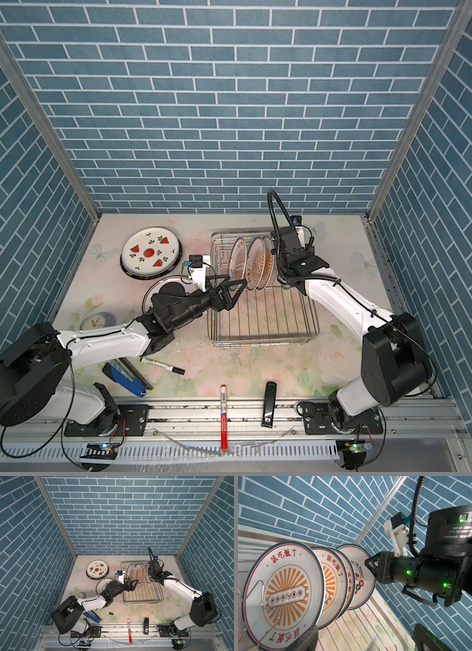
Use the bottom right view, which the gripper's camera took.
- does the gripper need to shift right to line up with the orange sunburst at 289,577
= no
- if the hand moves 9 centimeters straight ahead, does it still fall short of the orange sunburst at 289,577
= yes
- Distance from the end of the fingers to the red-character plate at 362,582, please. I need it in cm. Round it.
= 22
